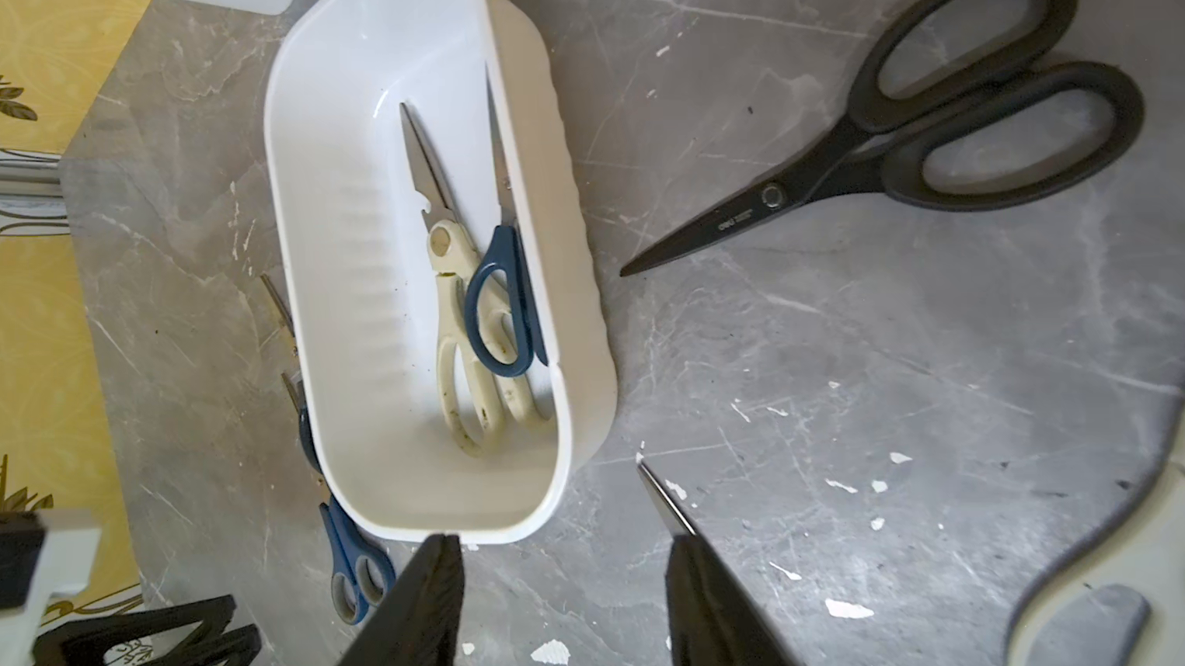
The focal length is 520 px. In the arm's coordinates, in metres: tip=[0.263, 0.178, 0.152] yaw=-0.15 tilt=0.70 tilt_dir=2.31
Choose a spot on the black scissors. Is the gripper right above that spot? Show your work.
Black scissors: at (997, 85)
Going straight down, the gripper lands at: (747, 381)
Gap right in the image ≈ 0.076 m
Gap up in the image ≈ 0.104 m
Image right, in the arm's axes = (cos(yaw), sin(yaw)) = (cos(-0.15), sin(-0.15)) = (0.989, -0.149)
Image up, in the arm's axes = (-sin(yaw), cos(yaw)) = (0.149, 0.989)
Move = gap right * image right + gap up * image up = 0.076 * (0.989, -0.149) + 0.104 * (0.149, 0.989) = (0.091, 0.092) m
Target = tip + move = (0.263, 0.178) + (0.091, 0.092) = (0.354, 0.270) m
Distance to move = sqrt(0.091^2 + 0.092^2) = 0.129 m
Lined up (within 0.02 m)? 0.129 >= 0.02, so no
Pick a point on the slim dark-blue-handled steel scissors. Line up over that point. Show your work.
Slim dark-blue-handled steel scissors: at (504, 260)
Going straight down, the gripper lands at: (747, 381)
Gap right in the image ≈ -0.112 m
Gap up in the image ≈ 0.045 m
Image right, in the arm's axes = (cos(yaw), sin(yaw)) = (cos(-0.15), sin(-0.15)) = (0.989, -0.149)
Image up, in the arm's axes = (-sin(yaw), cos(yaw)) = (0.149, 0.989)
Move = gap right * image right + gap up * image up = -0.112 * (0.989, -0.149) + 0.045 * (0.149, 0.989) = (-0.104, 0.061) m
Target = tip + move = (0.263, 0.178) + (-0.104, 0.061) = (0.159, 0.239) m
Distance to move = sqrt((-0.104)^2 + 0.061^2) = 0.121 m
Lined up before the move (within 0.02 m)? 0.121 >= 0.02, so no
